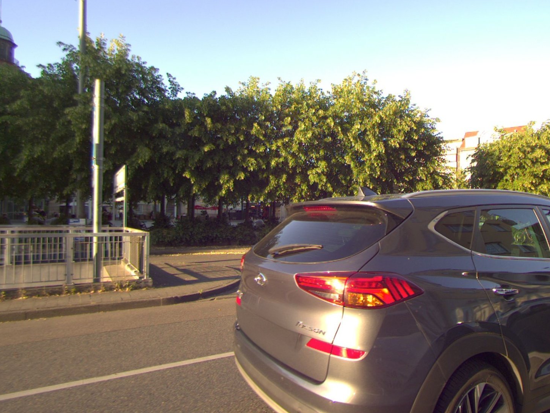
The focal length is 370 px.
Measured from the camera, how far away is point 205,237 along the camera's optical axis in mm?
17291

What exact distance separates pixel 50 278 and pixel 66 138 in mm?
6662

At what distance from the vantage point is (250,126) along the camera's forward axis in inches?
670

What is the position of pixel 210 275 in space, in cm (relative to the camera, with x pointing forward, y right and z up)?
(894, -149, -156)

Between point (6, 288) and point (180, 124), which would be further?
point (180, 124)

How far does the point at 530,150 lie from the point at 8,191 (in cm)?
2658

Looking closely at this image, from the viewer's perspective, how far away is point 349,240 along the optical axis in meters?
1.84

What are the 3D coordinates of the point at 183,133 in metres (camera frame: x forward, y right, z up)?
(16.71, -3.94, 3.03)

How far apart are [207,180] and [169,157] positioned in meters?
1.79

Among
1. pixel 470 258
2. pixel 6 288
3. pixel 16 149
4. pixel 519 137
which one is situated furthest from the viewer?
pixel 519 137

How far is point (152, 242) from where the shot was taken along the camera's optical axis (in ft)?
55.7

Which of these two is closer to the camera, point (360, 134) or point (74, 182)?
point (74, 182)

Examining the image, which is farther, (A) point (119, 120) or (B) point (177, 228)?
(B) point (177, 228)

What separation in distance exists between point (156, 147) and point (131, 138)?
1.00 meters

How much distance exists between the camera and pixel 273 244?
2.10m

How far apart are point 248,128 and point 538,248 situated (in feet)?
49.6

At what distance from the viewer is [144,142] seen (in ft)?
52.4

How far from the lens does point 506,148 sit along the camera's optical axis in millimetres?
21455

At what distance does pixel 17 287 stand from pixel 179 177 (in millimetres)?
7683

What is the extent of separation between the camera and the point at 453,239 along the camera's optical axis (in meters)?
2.11

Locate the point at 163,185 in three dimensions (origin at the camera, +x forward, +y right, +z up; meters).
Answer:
(17.94, -5.14, 0.95)

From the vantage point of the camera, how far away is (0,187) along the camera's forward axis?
15.8 m

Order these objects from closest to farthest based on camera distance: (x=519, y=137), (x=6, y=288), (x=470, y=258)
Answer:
(x=470, y=258) → (x=6, y=288) → (x=519, y=137)
